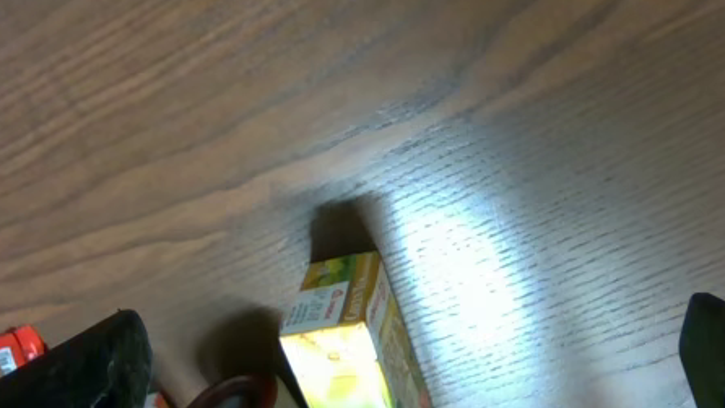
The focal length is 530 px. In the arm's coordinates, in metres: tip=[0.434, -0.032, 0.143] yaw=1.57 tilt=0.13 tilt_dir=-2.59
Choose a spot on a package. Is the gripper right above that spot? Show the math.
Package: pixel (345, 335)
Going straight down, the gripper lands at: (427, 127)
Gap right in the picture ≈ -0.031 m
Gap up in the picture ≈ -0.075 m
Picture right, in the arm's axes = (cos(yaw), sin(yaw)) = (cos(1.57), sin(1.57)) = (0.001, 1.000)
Picture up, in the arm's axes = (-sin(yaw), cos(yaw)) = (-1.000, 0.001)
Move = gap right × picture right + gap up × picture up = -0.031 × (0.001, 1.000) + (-0.075) × (-1.000, 0.001) = (0.075, -0.031) m
New position = tip + move = (0.434, -0.032) + (0.075, -0.031) = (0.509, -0.063) m
Distance to move = √(0.075² + (-0.031)²) = 0.081 m
Lined up (within 0.02 m)? 0.081 ≥ 0.02, so no
